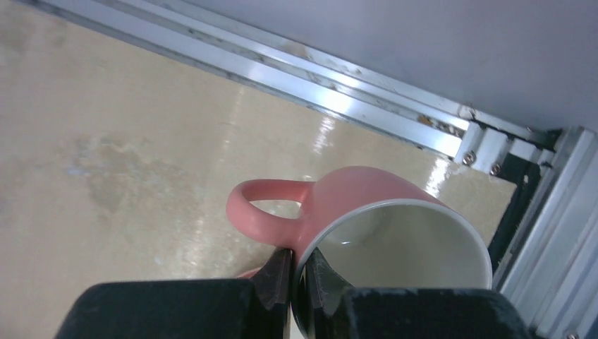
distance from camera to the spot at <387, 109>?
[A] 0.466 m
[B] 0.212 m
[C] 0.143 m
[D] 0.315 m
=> D
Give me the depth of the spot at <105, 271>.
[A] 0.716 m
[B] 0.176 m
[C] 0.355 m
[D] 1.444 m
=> C
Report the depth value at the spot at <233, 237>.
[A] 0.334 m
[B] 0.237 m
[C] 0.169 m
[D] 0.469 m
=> A
